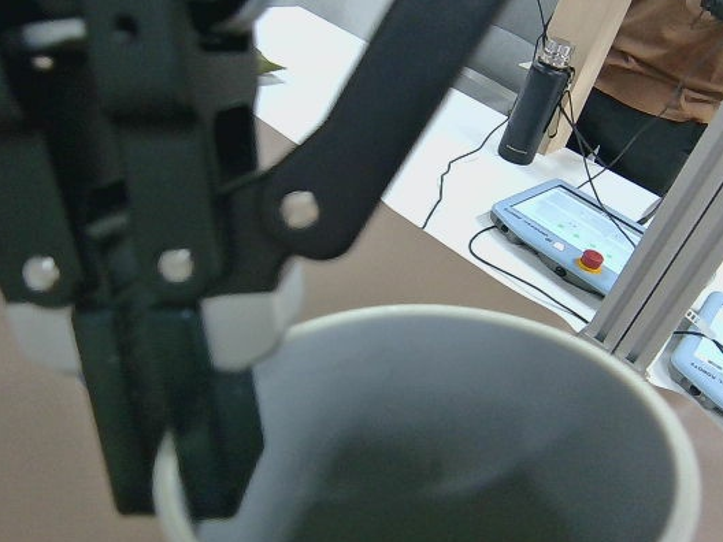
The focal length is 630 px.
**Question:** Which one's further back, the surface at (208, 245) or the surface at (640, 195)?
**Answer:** The surface at (640, 195).

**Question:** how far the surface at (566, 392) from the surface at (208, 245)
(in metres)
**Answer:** 0.080 m.

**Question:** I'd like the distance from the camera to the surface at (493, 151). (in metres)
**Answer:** 1.208 m.

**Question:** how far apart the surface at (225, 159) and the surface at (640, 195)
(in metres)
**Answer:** 1.227 m.

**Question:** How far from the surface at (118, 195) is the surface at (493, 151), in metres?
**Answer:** 1.174 m.

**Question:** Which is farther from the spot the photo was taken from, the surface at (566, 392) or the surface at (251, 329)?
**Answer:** The surface at (566, 392).

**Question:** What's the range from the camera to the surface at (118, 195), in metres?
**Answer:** 0.091 m.

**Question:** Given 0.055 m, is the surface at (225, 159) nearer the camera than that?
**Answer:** No.

